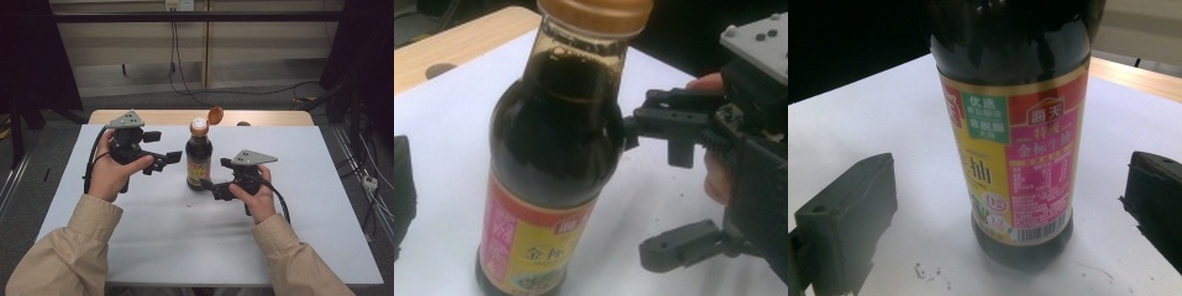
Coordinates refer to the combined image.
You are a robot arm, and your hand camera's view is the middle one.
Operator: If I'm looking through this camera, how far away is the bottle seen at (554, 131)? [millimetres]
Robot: 153 millimetres.
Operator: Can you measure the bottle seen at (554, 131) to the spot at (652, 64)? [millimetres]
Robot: 445 millimetres.
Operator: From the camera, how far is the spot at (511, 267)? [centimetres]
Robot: 21.5 centimetres.
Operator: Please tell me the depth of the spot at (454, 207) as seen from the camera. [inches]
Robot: 12.1 inches.
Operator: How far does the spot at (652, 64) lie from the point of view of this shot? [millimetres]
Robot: 569 millimetres.
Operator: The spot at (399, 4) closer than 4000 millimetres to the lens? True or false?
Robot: True.
